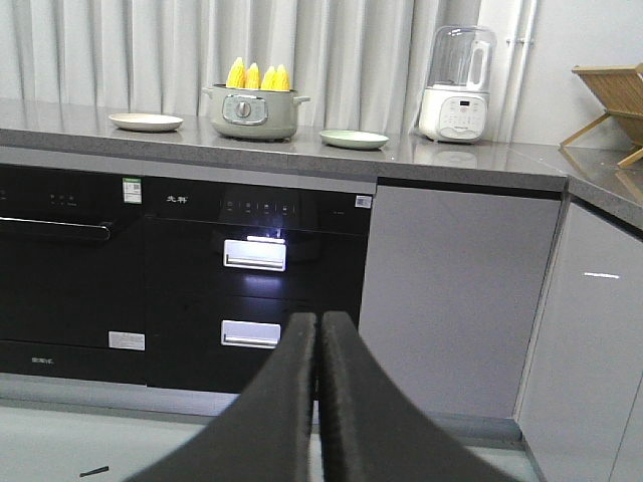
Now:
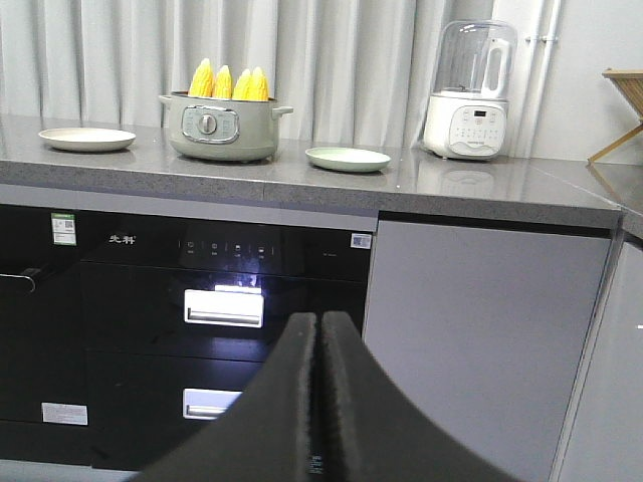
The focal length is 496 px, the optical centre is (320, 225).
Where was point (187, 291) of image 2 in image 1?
[226, 241]
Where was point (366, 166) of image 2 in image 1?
[368, 143]
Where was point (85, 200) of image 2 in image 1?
[149, 167]
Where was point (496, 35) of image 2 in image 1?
[479, 38]
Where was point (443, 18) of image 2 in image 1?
[436, 23]
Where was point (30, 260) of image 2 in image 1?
[104, 216]
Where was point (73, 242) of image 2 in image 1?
[139, 201]
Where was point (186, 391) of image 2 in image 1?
[224, 322]
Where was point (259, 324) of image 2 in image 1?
[283, 268]
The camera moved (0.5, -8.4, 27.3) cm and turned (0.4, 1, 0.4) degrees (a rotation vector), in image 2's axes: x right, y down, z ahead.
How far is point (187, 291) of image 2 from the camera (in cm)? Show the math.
Same point in image 1: (226, 241)
Lens distortion: small
Corrected for the turn = (226, 241) rotated by (-0.4, -1, -0.4) degrees = (217, 245)
Parallax in y = 245 - 291 = -46 px
Pixels from centre = 245 - 225 = 20 px
Depth = (focal length × move down - pixels from centre × move ahead) / parallax = (496 × (-8.4) - 20 × 27.3) / (-46) = (-4166.4 - 546) / (-46) = -4712.4 / (-46) = 102.4 cm
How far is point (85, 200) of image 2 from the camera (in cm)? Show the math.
Same point in image 1: (149, 167)
Lens distortion: small
Corrected for the turn = (149, 167) rotated by (-0.4, -1, -0.4) degrees = (139, 171)
Parallax in x = 139 - 85 = 54 px
Pixels from centre = 139 - 320 = -181 px
Depth = (focal length × move right - pixels from centre × move ahead) / parallax = (496 × 0.5 - (-181) × 27.3) / 54 = (248 - (-4941.3)) / 54 = 5189.3 / 54 = 96.1 cm
